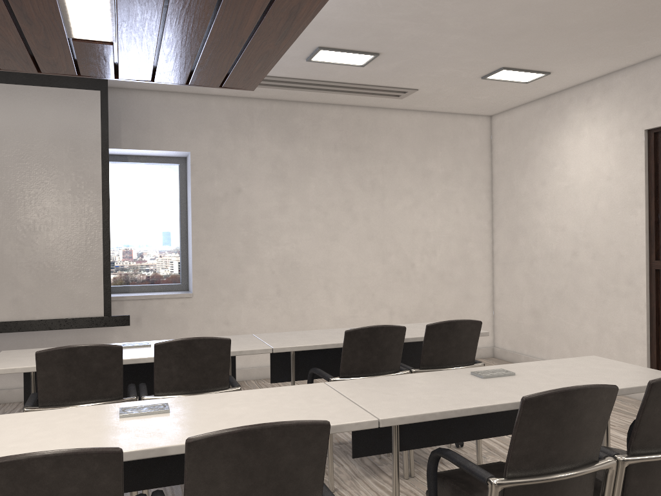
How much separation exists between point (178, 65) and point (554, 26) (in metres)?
2.65

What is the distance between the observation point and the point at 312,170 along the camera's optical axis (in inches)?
244

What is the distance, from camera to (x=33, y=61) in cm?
332

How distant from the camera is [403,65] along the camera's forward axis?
16.2 feet

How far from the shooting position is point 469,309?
6865 millimetres

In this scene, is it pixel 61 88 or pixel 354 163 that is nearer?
pixel 61 88

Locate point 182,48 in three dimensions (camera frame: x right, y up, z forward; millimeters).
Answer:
(-804, 1085, 3106)

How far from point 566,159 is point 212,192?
360 centimetres

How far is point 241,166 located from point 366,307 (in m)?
2.06

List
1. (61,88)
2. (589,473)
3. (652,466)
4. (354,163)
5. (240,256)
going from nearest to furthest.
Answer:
(589,473) → (652,466) → (61,88) → (240,256) → (354,163)

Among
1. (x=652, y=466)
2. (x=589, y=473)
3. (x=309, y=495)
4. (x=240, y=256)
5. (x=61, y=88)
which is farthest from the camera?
(x=240, y=256)

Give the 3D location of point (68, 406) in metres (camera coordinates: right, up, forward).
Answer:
(-1.24, -0.75, 2.70)

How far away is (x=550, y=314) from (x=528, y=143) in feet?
6.18

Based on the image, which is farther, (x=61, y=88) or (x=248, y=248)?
(x=248, y=248)

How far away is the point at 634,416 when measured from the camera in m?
4.51

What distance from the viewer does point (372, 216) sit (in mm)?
6430

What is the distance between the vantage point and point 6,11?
8.51ft

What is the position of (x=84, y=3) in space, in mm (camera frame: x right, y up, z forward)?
(-1096, 1088, 2547)

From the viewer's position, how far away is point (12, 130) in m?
4.65

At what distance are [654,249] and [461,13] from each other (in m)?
2.68

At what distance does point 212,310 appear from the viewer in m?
5.82

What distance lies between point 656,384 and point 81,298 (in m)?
4.32

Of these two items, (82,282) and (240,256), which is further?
(240,256)
